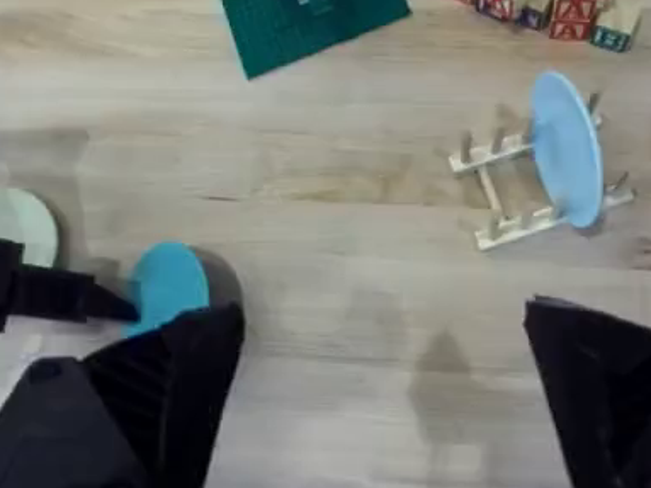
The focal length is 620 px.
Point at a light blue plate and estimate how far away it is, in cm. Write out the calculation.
Pixel: (566, 140)
Edge pixels: (547, 72), (586, 227)
Size in the image = √((586 − 547)² + (227 − 72)²) = 160 px
Actual size ≈ 11.2 cm
Distance from the camera = focal length × actual size ÷ size in the image = 620 × 11.2 ÷ 160 = 43.4 cm
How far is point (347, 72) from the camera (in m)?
0.56
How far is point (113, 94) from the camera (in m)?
0.59
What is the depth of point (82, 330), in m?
0.55
